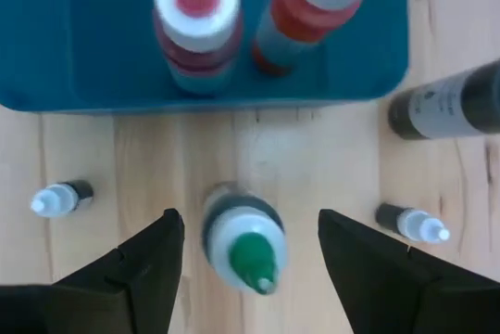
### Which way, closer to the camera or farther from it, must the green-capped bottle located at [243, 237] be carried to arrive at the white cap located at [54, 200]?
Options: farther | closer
farther

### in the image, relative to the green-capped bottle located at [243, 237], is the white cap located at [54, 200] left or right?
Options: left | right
left

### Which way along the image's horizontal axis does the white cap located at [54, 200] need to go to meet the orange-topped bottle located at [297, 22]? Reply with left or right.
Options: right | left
right

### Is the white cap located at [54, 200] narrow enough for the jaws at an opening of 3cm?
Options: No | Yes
Yes

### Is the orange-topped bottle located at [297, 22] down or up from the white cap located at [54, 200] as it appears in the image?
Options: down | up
up

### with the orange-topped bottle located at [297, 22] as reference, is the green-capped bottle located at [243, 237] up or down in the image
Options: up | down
down

